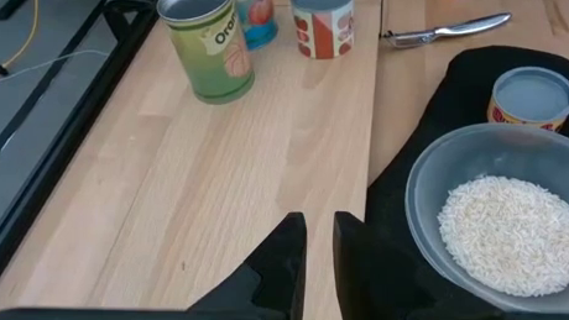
[INFO] the spot at (131,63) vs the spot at (34,31) nearer camera: The spot at (131,63).
[INFO] the spot at (14,230) vs the spot at (40,92) nearer camera: The spot at (14,230).
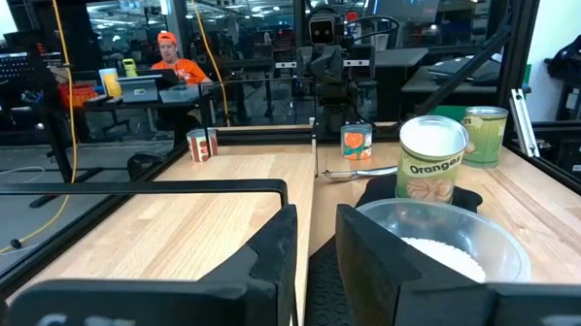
[INFO] the spot at (462,46) vs the spot at (118,6) nearer camera: The spot at (462,46).
[INFO] the spot at (236,226) vs the spot at (563,19) nearer camera: The spot at (236,226).
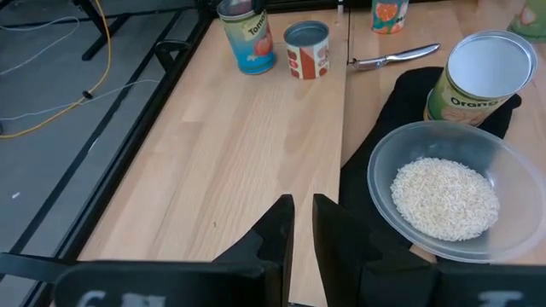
[INFO] the spot at (14,183) vs the spot at (96,21) nearer camera: The spot at (14,183).
[INFO] the spot at (352,122) vs the spot at (115,66) nearer camera: The spot at (352,122).
